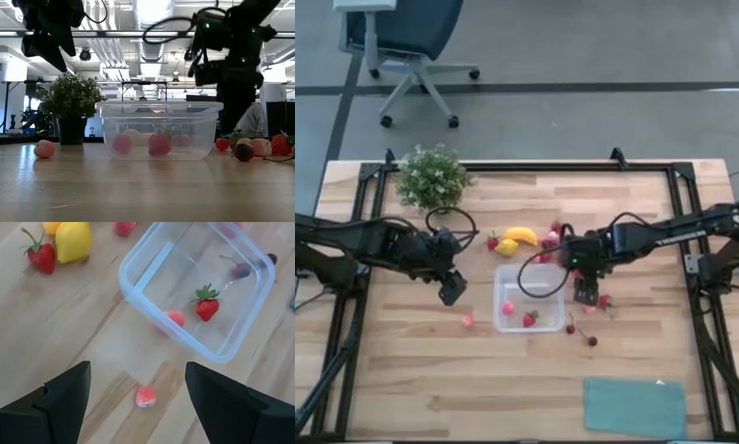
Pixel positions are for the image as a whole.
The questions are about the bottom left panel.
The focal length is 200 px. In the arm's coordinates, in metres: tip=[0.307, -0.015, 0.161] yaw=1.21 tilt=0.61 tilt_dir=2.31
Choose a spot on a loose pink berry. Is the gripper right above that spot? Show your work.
Loose pink berry: at (146, 396)
Going straight down, the gripper lands at: (92, 371)
Gap right in the picture ≈ 0.065 m
Gap up in the picture ≈ -0.032 m
Picture right, in the arm's axes = (cos(yaw), sin(yaw)) = (cos(1.21), sin(1.21)) = (0.353, 0.936)
Picture up, in the arm's axes = (-sin(yaw), cos(yaw)) = (-0.936, 0.353)
Move = gap right * picture right + gap up * picture up = 0.065 * (0.353, 0.936) + (-0.032) * (-0.936, 0.353) = (0.053, 0.050) m
New position = tip + move = (0.307, -0.015) + (0.053, 0.050) = (0.360, 0.035) m
Length of the move = sqrt(0.053^2 + 0.050^2) = 0.073 m
Lined up (within 0.02 m)? 0.073 >= 0.02, so no
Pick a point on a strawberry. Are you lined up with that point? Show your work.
Strawberry: at (206, 307)
Going straight down, the gripper lands at: (92, 371)
Gap right in the picture ≈ 0.152 m
Gap up in the picture ≈ 0.086 m
Picture right, in the arm's axes = (cos(yaw), sin(yaw)) = (cos(1.21), sin(1.21)) = (0.353, 0.936)
Picture up, in the arm's axes = (-sin(yaw), cos(yaw)) = (-0.936, 0.353)
Move = gap right * picture right + gap up * picture up = 0.152 * (0.353, 0.936) + 0.086 * (-0.936, 0.353) = (-0.027, 0.173) m
New position = tip + move = (0.307, -0.015) + (-0.027, 0.173) = (0.280, 0.158) m
Length of the move = sqrt((-0.027)^2 + 0.173^2) = 0.175 m
Lined up (within 0.02 m)? 0.175 >= 0.02, so no
